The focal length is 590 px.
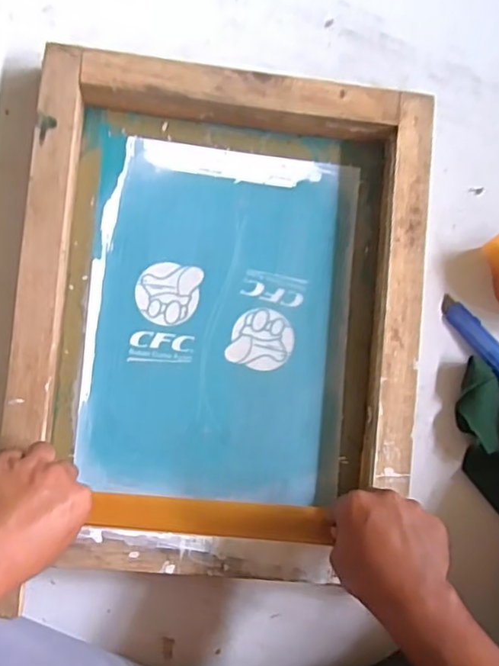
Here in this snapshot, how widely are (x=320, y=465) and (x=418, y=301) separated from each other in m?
0.182

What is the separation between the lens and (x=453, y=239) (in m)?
0.630

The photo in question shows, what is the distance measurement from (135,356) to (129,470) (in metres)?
0.111

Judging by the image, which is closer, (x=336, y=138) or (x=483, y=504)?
(x=483, y=504)

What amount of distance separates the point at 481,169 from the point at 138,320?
39.0cm

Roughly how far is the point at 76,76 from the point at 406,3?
1.156ft

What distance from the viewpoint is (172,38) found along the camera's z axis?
2.104 ft

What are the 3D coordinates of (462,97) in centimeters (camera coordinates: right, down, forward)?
(22.3, -24.2, 66.7)

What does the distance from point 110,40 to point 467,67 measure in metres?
0.370

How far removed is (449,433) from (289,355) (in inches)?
7.06

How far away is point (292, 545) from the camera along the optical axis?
0.521 meters

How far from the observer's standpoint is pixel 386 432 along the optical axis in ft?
1.800

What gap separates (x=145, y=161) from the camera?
24.18 inches

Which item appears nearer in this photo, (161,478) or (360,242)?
(161,478)

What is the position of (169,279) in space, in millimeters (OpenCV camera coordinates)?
(-80, -50, 596)

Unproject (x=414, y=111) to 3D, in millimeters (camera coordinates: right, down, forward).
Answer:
(157, -207, 604)

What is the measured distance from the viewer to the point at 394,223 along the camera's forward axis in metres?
0.588

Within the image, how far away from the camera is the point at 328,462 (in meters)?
0.570

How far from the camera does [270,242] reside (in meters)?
0.611

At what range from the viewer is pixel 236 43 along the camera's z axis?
2.122 feet
